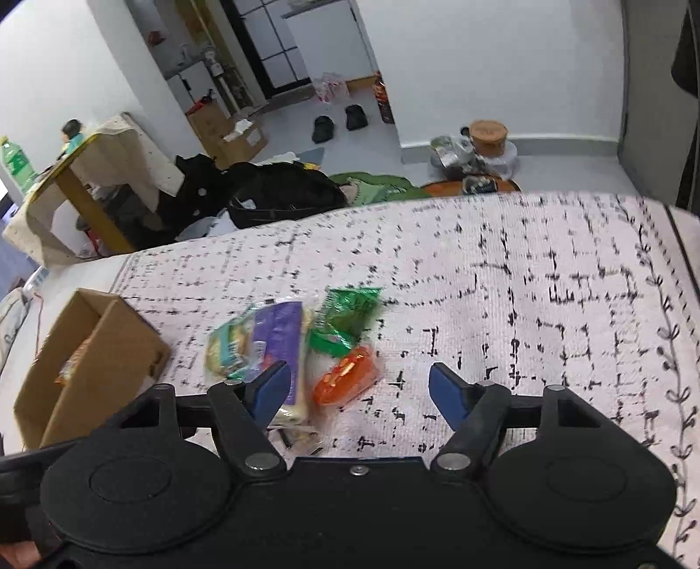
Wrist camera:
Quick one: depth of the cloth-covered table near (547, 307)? 20.5 cm
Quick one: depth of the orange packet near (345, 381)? 20.8 cm
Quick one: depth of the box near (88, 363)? 22.1 cm
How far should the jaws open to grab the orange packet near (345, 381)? 2.6 cm
